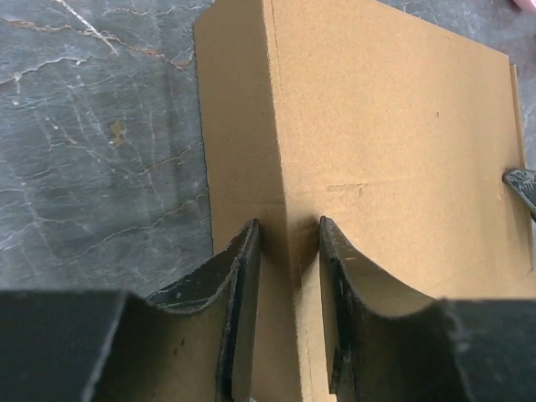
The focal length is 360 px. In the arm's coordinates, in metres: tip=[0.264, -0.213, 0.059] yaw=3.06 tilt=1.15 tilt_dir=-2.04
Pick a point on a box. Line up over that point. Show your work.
Box: pixel (353, 113)
Going straight down, the gripper lands at: (289, 228)
Error right in the picture ~ 0.028 m
Error up in the picture ~ 0.052 m
Picture right, in the arm's axes = (cos(yaw), sin(yaw)) = (cos(3.06), sin(3.06)) = (-0.997, 0.082)
Picture up, in the arm's axes = (-sin(yaw), cos(yaw)) = (-0.082, -0.997)
Move = error right * picture right + error up * picture up = 0.028 * (-0.997, 0.082) + 0.052 * (-0.082, -0.997) = (-0.032, -0.050) m
Target = tip + move = (0.264, -0.213) + (-0.032, -0.050) = (0.232, -0.263) m
Length of the move = sqrt((-0.032)**2 + (-0.050)**2) = 0.059 m
Already lined up (within 0.02 m)? 0.059 >= 0.02, so no
